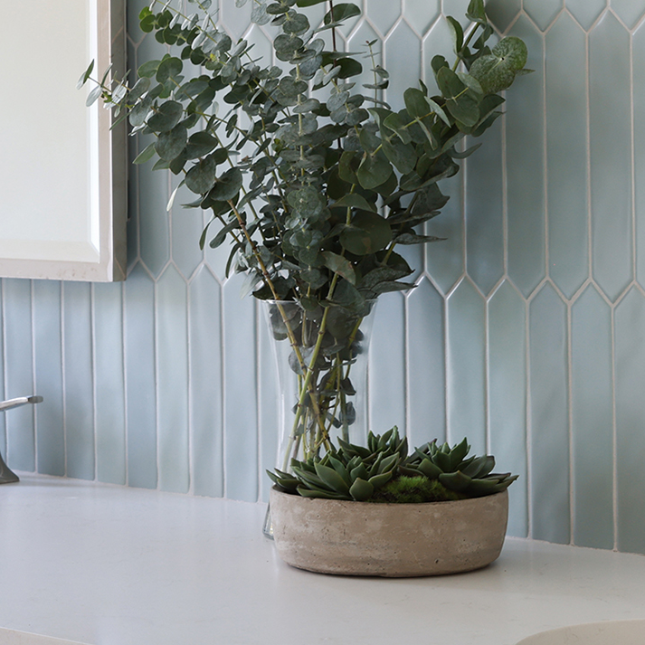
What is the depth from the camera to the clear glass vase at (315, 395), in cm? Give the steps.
Edge pixels: (275, 300), (283, 472)
True size across the view ≈ 13.8 cm
Size in the image = √((283 − 275)² + (472 − 300)²) = 172 px
Focal length ≈ 1710 px
Depth = focal length × true size ÷ size in the image = 1710 × 13.8 ÷ 172 = 137.2 cm
